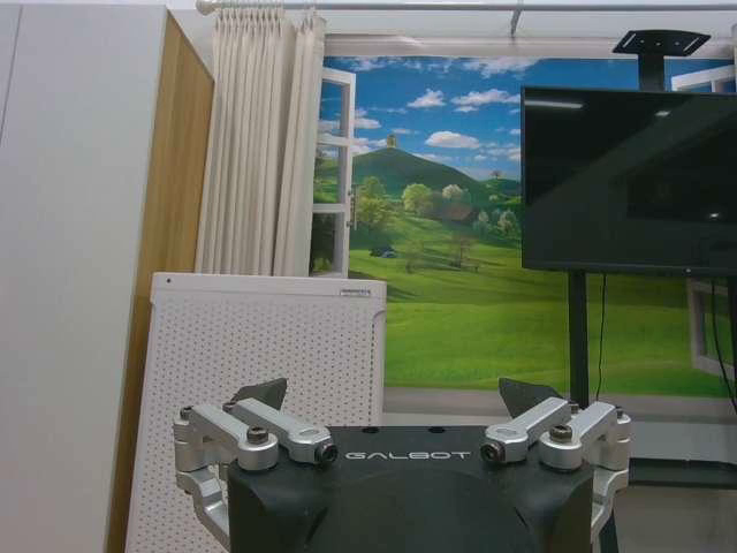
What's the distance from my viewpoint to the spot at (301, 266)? 1.47 m.
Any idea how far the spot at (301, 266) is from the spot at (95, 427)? 0.72 m.
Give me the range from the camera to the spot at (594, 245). 1.31 m.
